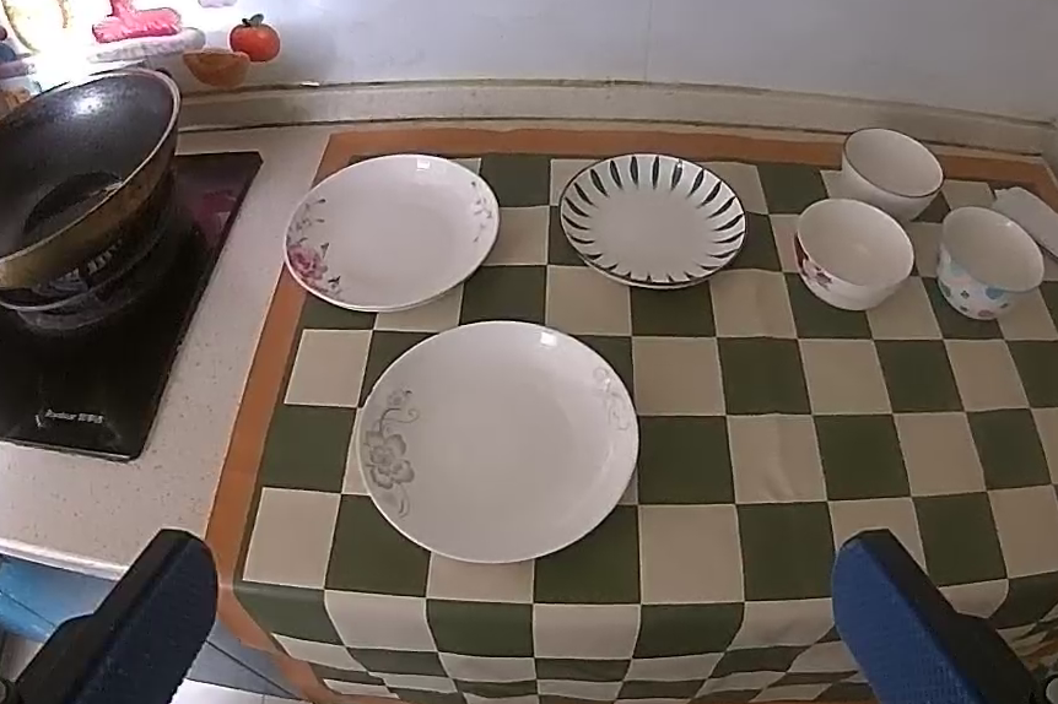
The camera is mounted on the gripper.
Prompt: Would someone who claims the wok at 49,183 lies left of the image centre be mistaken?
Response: no

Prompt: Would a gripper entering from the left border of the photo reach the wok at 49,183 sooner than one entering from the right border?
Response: yes

